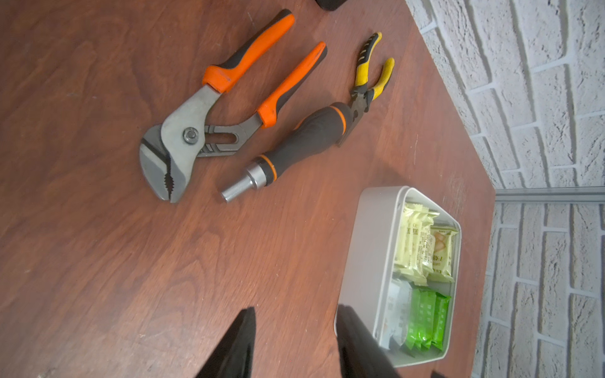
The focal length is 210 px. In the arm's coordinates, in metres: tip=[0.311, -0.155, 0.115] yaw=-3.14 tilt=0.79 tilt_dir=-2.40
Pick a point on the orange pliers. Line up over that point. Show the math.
Orange pliers: at (197, 131)
Where the gripper would land: (225, 259)
Error right in the picture ≈ -0.027 m
Error up in the picture ≈ 0.093 m
Picture right, in the arm's axes = (cos(yaw), sin(yaw)) = (cos(-3.14), sin(-3.14)) = (-1.000, -0.002)
Picture up, in the arm's axes = (-sin(yaw), cos(yaw)) = (0.002, -1.000)
Move = error right × picture right + error up × picture up = -0.027 × (-1.000, -0.002) + 0.093 × (0.002, -1.000) = (0.027, -0.093) m
Target = tip + move = (0.311, -0.155) + (0.027, -0.093) = (0.338, -0.248) m
Length of the move = √(0.027² + (-0.093)²) = 0.097 m
Lined up to begin with (within 0.02 m)? 0.097 ≥ 0.02, so no
